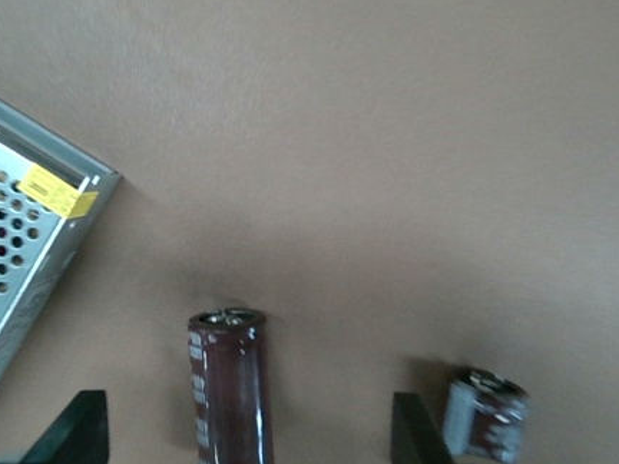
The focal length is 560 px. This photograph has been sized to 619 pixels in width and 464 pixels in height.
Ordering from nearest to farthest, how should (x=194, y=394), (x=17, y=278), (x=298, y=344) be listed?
(x=17, y=278) → (x=194, y=394) → (x=298, y=344)

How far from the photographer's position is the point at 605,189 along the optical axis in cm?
22.7

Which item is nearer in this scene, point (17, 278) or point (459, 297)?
point (17, 278)

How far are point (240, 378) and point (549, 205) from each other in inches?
5.48

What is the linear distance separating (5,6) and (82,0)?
30mm

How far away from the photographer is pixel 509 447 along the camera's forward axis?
0.208 m

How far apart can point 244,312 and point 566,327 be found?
132 millimetres

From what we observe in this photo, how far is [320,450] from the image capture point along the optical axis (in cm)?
23.1

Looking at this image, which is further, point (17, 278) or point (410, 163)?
point (410, 163)

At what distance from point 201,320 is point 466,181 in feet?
0.384

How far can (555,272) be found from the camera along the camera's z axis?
0.229 m

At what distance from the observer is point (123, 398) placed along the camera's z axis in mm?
224

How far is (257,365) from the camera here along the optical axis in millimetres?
203

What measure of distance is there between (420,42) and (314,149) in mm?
59

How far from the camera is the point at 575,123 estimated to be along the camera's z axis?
8.79 inches

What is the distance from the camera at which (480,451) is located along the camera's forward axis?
8.19 inches

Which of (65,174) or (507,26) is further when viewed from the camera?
(507,26)

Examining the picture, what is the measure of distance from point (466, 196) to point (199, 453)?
142 mm

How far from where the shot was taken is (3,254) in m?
0.183

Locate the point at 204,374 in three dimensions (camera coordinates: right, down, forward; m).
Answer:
(-0.038, 0.051, 0.198)

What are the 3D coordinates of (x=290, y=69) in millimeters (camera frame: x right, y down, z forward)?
(-8, -63, 215)

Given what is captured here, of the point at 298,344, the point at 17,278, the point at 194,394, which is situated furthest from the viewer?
the point at 298,344

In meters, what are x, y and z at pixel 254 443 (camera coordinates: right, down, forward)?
(-0.020, 0.077, 0.204)
